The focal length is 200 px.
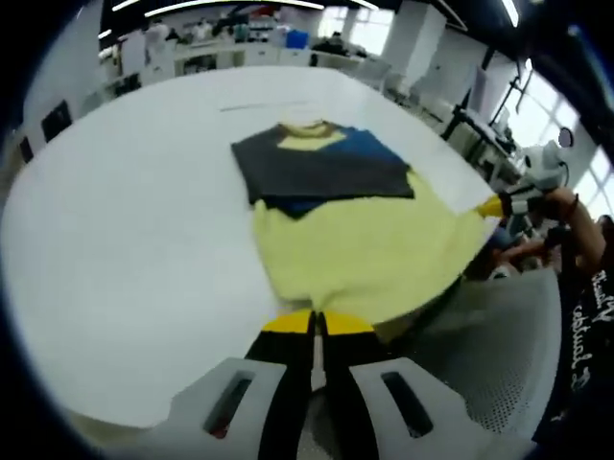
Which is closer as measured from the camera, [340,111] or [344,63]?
[340,111]

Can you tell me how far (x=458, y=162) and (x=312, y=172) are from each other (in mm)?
542

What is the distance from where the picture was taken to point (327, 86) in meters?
0.69

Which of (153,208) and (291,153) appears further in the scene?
(291,153)

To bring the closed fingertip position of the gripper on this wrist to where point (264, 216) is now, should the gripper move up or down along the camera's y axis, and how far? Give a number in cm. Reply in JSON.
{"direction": "up", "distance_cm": 6.1}

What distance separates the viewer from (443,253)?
0.27 m

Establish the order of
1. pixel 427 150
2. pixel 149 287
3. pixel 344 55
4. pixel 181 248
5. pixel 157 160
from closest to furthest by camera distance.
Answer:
pixel 149 287 < pixel 181 248 < pixel 157 160 < pixel 427 150 < pixel 344 55

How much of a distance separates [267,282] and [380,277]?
0.13 metres

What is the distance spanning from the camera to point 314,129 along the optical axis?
15.96 inches

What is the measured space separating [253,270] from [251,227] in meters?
0.06

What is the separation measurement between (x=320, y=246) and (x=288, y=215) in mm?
60

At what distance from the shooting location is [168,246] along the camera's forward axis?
0.650 ft

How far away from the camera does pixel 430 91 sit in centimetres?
333.0

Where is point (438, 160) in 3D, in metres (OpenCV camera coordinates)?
(0.354, -0.183, 0.484)

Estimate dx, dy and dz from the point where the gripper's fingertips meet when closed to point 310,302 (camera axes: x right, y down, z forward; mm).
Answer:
(-2, 27, 68)

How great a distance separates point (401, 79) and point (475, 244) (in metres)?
4.11

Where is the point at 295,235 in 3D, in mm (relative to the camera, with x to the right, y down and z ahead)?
(-23, 13, 246)

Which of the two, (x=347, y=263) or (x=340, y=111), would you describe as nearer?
(x=347, y=263)

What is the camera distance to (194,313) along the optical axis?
16.5 cm

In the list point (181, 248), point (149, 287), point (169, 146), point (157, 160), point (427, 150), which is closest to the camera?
point (149, 287)

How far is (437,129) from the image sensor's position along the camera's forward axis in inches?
123.21

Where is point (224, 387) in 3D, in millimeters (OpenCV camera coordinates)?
(-29, 53, 45)

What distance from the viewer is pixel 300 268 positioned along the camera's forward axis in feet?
0.72

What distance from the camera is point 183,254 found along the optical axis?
0.652ft

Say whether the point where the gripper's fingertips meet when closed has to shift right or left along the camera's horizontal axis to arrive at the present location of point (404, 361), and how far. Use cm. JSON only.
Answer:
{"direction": "right", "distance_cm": 3.6}

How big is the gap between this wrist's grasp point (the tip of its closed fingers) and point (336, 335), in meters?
0.04

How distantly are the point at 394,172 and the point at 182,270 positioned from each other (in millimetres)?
386
